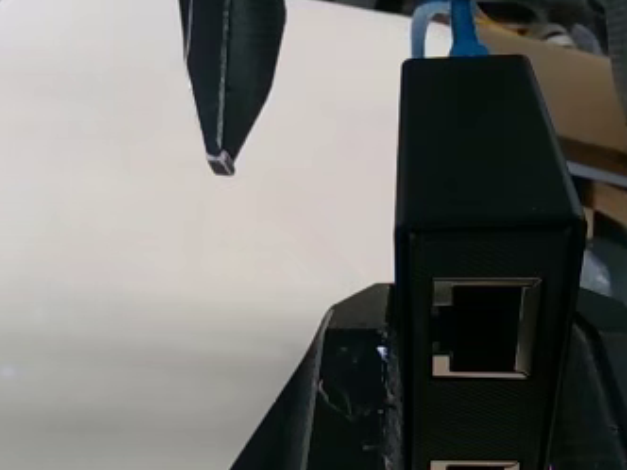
The spot at pixel (338, 440) is how far from the camera? No need to be exact. ~6cm
Camera distance of the spot at pixel (427, 257)? No need to be exact. ~8cm
The spot at pixel (609, 344) or the spot at pixel (420, 85): which one is nearer the camera? the spot at pixel (609, 344)
Tell me the distance from the viewpoint to the spot at pixel (412, 459). No need to be exact. ~9cm
The spot at pixel (263, 89) vs the spot at pixel (546, 340): is the first one nearer the camera? True or false? false
I need the actual distance from the spot at pixel (412, 459) to the spot at pixel (546, 340), not the on-screen one. No need to be exact. ~2cm
